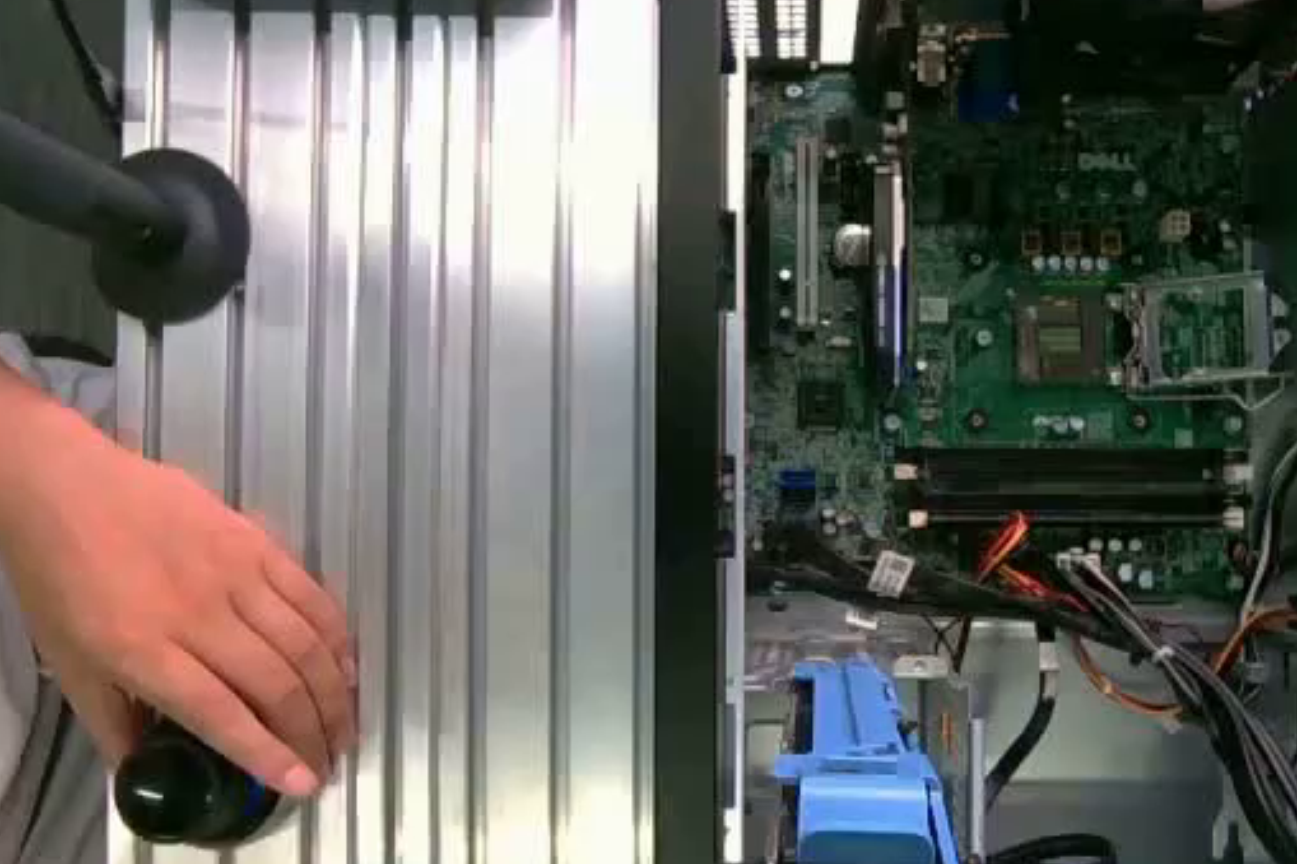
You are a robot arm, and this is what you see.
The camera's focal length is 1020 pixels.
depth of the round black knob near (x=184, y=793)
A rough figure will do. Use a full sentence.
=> The round black knob near (x=184, y=793) is at a depth of 42 centimeters.
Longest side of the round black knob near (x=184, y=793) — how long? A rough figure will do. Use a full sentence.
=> The true length of the round black knob near (x=184, y=793), not its pixel size, is 6 centimeters.
